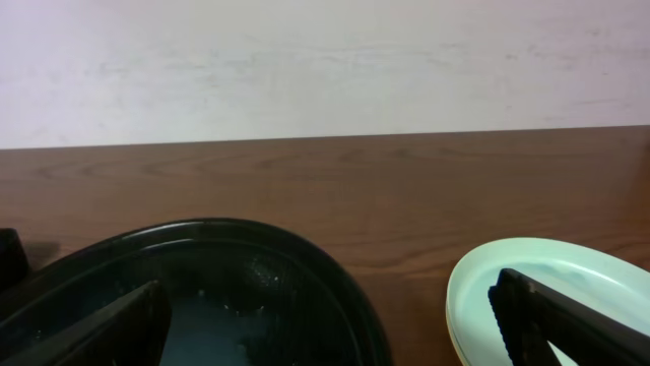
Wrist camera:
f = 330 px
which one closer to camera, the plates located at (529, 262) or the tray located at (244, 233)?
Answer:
The plates, it seems.
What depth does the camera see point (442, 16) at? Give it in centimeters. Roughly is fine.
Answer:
Estimated at 52 centimetres.
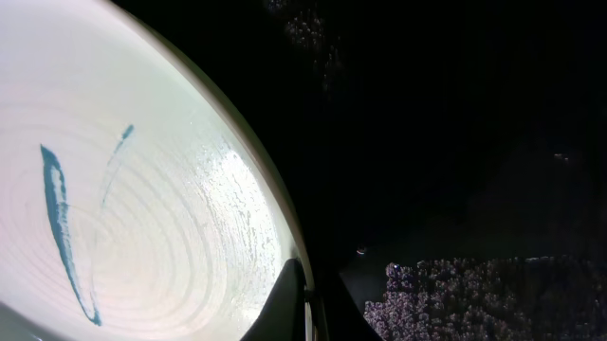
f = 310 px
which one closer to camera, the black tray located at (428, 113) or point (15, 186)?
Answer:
The black tray located at (428, 113), it seems.
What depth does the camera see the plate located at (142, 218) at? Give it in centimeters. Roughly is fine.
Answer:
Estimated at 13 centimetres.
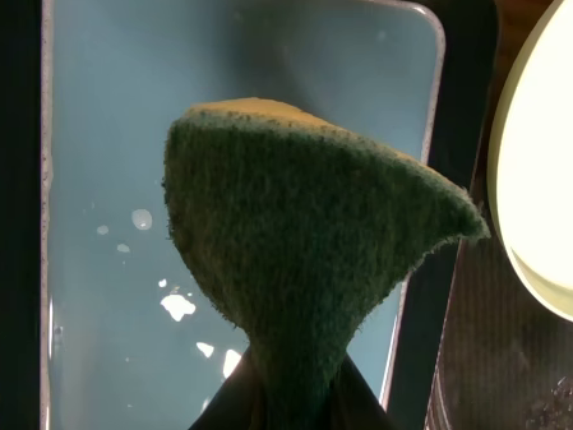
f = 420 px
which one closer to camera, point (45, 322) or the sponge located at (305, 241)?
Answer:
The sponge located at (305, 241), it seems.
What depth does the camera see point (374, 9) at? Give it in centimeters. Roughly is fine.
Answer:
Estimated at 18 centimetres.
